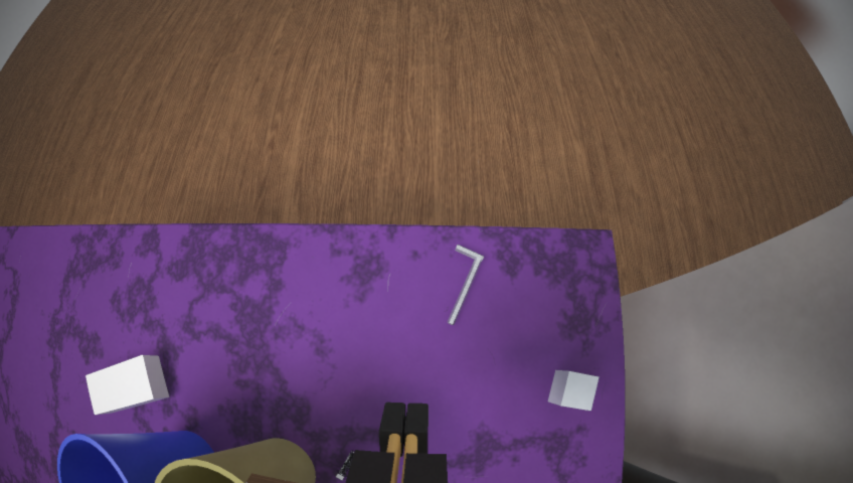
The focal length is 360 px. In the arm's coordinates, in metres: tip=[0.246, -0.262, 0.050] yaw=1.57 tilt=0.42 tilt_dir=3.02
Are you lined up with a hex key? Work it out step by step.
Hex key: at (467, 283)
Going straight down, the gripper lands at: (408, 395)
Offset right in the picture ≈ 0.038 m
Offset up in the picture ≈ 0.077 m
Picture right, in the arm's axes = (cos(yaw), sin(yaw)) = (cos(1.57), sin(1.57)) = (0.001, 1.000)
Picture up, in the arm's axes = (-sin(yaw), cos(yaw)) = (-1.000, 0.001)
Move = offset right * picture right + offset up * picture up = 0.038 * (0.001, 1.000) + 0.077 * (-1.000, 0.001) = (-0.077, 0.038) m
New position = tip + move = (0.246, -0.262) + (-0.077, 0.038) = (0.169, -0.224) m
Distance to move = sqrt((-0.077)^2 + 0.038^2) = 0.086 m
Lined up (within 0.02 m)? 0.086 >= 0.02, so no
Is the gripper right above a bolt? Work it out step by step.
Bolt: at (344, 467)
Going straight down, the gripper lands at: (408, 395)
Offset right in the picture ≈ -0.042 m
Offset up in the picture ≈ -0.051 m
Picture right, in the arm's axes = (cos(yaw), sin(yaw)) = (cos(1.57), sin(1.57)) = (0.001, 1.000)
Picture up, in the arm's axes = (-sin(yaw), cos(yaw)) = (-1.000, 0.001)
Move = offset right * picture right + offset up * picture up = -0.042 * (0.001, 1.000) + (-0.051) * (-1.000, 0.001) = (0.051, -0.042) m
New position = tip + move = (0.246, -0.262) + (0.051, -0.042) = (0.297, -0.304) m
Distance to move = sqrt(0.051^2 + (-0.042)^2) = 0.066 m
Lined up (within 0.02 m)? 0.066 >= 0.02, so no
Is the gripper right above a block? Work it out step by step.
Block: at (573, 389)
Going straight down, the gripper lands at: (408, 395)
Offset right in the picture ≈ 0.106 m
Offset up in the picture ≈ 0.002 m
Picture right, in the arm's axes = (cos(yaw), sin(yaw)) = (cos(1.57), sin(1.57)) = (0.001, 1.000)
Picture up, in the arm's axes = (-sin(yaw), cos(yaw)) = (-1.000, 0.001)
Move = offset right * picture right + offset up * picture up = 0.106 * (0.001, 1.000) + 0.002 * (-1.000, 0.001) = (-0.002, 0.106) m
New position = tip + move = (0.246, -0.262) + (-0.002, 0.106) = (0.244, -0.156) m
Distance to move = sqrt((-0.002)^2 + 0.106^2) = 0.106 m
Lined up (within 0.02 m)? 0.106 >= 0.02, so no
